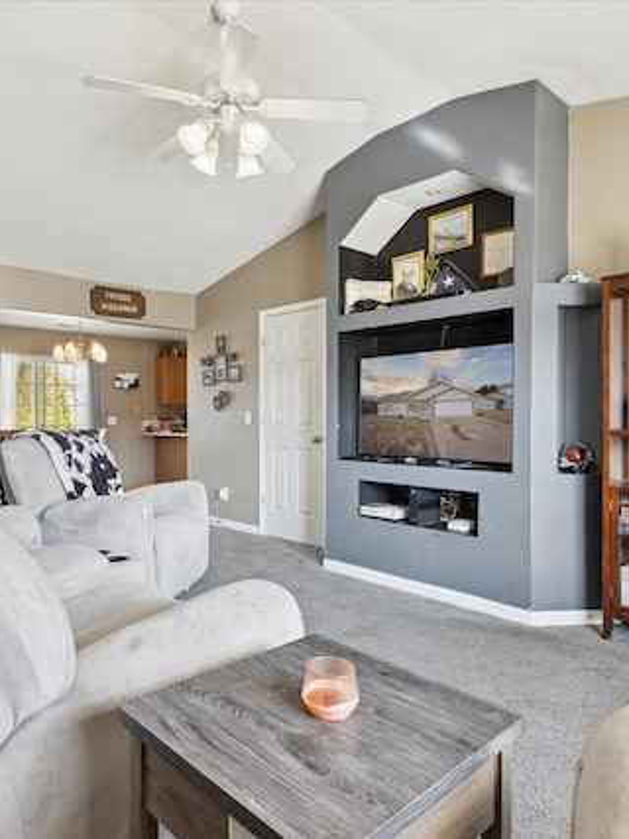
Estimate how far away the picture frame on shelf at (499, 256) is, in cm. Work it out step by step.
Opposite edges: (496, 230), (496, 276)
Actual size ≈ 28.0 cm
Apparent size = 276 − 230 = 46 px
Focal length ≈ 570 px
Distance = focal length × actual size ÷ apparent size = 570 × 28.0 ÷ 46 = 347.0 cm
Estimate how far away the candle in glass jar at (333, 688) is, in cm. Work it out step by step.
Opposite edges: (330, 655), (330, 722)
Actual size ≈ 11.9 cm
Apparent size = 722 − 655 = 67 px
Distance = focal length × actual size ÷ apparent size = 570 × 11.9 ÷ 67 = 101.2 cm
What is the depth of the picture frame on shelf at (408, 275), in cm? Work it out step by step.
Opposite edges: (407, 253), (407, 299)
Actual size ≈ 31.7 cm
Apparent size = 299 − 253 = 46 px
Distance = focal length × actual size ÷ apparent size = 570 × 31.7 ÷ 46 = 392.8 cm
